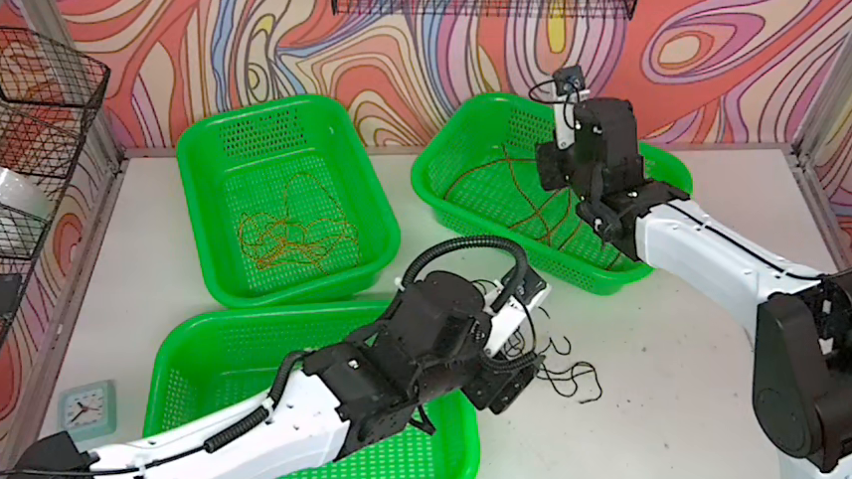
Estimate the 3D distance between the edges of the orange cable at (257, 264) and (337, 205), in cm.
15.6
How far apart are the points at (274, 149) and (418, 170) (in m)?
0.266
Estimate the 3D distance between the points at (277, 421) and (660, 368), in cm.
62.4
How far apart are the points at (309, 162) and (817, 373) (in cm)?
86.7
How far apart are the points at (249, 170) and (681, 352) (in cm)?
72.2
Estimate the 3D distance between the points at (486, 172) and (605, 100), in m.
0.441
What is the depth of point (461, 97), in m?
1.206
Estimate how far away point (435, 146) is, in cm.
113.2
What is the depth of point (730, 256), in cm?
62.1
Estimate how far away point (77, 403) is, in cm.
91.1
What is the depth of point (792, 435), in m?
0.557
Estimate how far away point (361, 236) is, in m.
1.117
